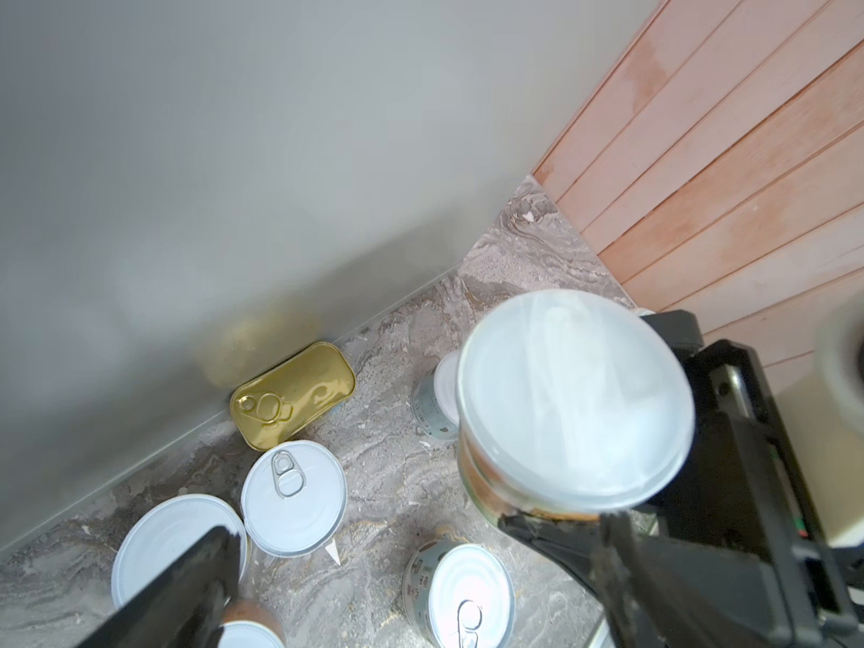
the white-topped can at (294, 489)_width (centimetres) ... 7.3
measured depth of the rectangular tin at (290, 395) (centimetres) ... 30.6
